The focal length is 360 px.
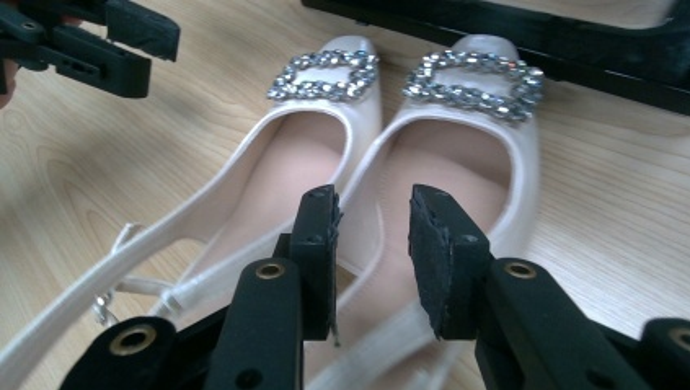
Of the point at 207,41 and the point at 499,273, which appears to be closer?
the point at 499,273

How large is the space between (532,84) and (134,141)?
28.1 centimetres

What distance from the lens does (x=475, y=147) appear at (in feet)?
0.569

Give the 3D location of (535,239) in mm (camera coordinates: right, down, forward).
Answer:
(87, 20, 161)

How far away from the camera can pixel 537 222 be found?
0.536 ft

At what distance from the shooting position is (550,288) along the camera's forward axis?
65mm

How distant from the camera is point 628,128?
0.548ft

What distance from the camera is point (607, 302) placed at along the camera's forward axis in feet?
0.472

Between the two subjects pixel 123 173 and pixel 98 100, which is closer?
pixel 123 173

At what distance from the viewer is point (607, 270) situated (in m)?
0.148

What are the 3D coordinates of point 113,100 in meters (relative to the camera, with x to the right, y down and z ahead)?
(-0.206, -0.084, 0.314)

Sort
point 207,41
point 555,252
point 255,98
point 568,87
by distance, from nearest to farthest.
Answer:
point 555,252 < point 568,87 < point 255,98 < point 207,41

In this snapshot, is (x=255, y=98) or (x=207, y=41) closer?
(x=255, y=98)

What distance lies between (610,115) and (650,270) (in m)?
0.076

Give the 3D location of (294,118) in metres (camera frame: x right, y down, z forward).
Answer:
(-0.030, -0.046, 0.214)

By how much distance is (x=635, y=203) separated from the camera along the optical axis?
0.506 ft

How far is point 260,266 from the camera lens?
2.84 inches

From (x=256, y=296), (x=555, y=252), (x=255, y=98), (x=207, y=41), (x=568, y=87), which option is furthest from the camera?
(x=207, y=41)

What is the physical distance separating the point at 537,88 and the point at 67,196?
0.336 meters

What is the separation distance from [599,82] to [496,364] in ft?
0.563

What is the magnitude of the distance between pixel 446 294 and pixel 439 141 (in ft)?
0.389

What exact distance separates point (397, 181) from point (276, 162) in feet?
0.238

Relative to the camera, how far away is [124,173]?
27.0cm
